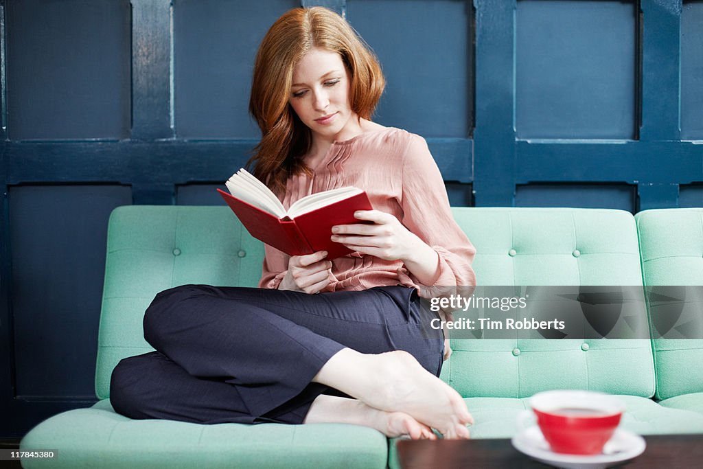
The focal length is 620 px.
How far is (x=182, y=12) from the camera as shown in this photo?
197 centimetres

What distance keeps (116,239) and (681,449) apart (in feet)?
4.57

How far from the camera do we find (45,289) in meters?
2.01

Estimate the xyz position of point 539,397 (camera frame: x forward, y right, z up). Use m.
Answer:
(0.68, 0.20, -0.18)

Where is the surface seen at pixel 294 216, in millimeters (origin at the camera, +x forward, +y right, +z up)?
(1170, -108, 34)

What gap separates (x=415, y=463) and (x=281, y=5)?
1634 mm

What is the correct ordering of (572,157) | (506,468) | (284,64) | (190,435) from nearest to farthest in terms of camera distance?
(506,468)
(190,435)
(284,64)
(572,157)

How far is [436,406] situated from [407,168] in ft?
1.98

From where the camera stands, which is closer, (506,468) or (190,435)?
(506,468)

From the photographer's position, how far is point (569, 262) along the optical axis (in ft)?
5.23

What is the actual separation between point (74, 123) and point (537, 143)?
148cm

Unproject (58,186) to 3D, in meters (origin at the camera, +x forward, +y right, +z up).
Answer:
(2.00, -0.94, 0.15)

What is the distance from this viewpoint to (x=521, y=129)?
1985 millimetres

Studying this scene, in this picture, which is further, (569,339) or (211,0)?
(211,0)

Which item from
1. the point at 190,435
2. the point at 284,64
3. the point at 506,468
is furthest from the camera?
the point at 284,64

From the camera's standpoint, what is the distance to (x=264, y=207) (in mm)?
1207

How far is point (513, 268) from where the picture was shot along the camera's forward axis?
160 centimetres

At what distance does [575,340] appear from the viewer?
1531mm

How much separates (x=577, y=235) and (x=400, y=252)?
1.97 ft

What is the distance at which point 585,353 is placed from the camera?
60.1 inches

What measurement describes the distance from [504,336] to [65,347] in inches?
55.1

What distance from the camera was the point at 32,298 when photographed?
2016mm

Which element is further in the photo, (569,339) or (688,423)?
(569,339)
